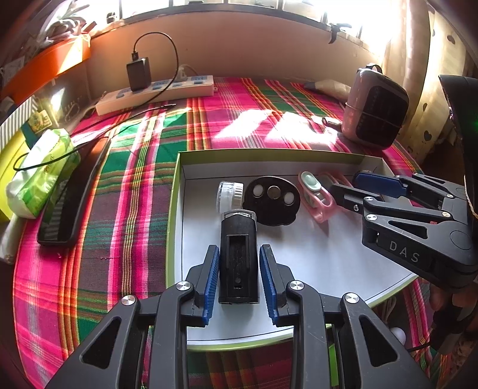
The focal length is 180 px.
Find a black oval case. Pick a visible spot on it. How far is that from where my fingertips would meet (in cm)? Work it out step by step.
Where the fingertips would meet: pixel (238, 251), depth: about 13.1 cm
Black oval case: pixel (271, 209), depth: about 14.5 cm
Forward = object depth - fingertip depth = 14.5 - 13.1 = 1.4 cm
Right of the fingertips: about 2.6 cm
Down from the fingertips: about -3.0 cm
Distance = sqrt(forward^2 + right^2 + down^2) = sqrt(1.4^2 + 2.6^2 + (-3.0)^2) = 4.2 cm
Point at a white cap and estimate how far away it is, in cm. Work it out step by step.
Pixel: (229, 192)
Opposite edges: (228, 210), (230, 182)
Apparent span = sqrt((230 - 228)^2 + (210 - 182)^2) = 28 px
Actual span: about 2.2 cm
Depth = focal length * actual span / apparent span = 180 * 2.2 / 28 = 14.1 cm
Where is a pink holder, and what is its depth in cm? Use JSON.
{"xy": [316, 197], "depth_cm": 15.0}
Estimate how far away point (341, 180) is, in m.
0.172
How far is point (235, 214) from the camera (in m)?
0.133
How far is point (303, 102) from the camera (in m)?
0.339
